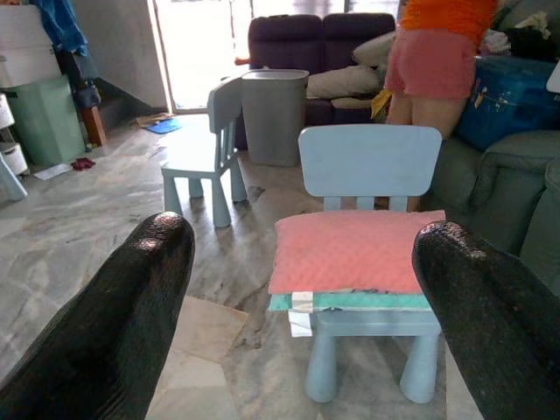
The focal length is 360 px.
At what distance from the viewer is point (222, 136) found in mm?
1579

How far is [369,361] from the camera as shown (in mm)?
1053

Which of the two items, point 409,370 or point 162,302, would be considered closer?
point 162,302

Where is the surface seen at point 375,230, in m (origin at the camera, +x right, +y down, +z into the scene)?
(0.216, 0.051, 0.839)

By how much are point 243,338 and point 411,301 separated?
0.571 metres

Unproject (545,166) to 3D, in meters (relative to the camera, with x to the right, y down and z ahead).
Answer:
(0.675, -0.109, 0.914)

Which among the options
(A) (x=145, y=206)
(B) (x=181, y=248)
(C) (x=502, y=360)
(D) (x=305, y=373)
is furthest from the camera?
(A) (x=145, y=206)

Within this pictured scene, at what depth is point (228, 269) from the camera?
142.7 cm

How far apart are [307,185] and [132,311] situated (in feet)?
2.998

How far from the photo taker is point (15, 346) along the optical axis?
1.136 m

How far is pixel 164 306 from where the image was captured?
0.080 metres

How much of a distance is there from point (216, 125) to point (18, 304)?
3.256 ft

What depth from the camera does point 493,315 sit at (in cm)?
6.9

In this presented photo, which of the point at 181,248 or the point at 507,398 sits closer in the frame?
the point at 507,398

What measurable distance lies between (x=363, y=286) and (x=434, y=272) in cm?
71.5

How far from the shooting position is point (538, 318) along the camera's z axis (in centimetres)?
6.4

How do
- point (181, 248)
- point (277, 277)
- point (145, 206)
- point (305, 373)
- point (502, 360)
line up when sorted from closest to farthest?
point (502, 360)
point (181, 248)
point (277, 277)
point (305, 373)
point (145, 206)

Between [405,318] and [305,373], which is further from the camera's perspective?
[305,373]

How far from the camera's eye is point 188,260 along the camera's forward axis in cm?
9.7

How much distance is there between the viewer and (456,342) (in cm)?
8.4

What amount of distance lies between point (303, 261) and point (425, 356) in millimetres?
396

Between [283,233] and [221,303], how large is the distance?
1.669 feet

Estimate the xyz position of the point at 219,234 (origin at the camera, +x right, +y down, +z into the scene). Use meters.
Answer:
(-0.302, 0.117, 1.649)
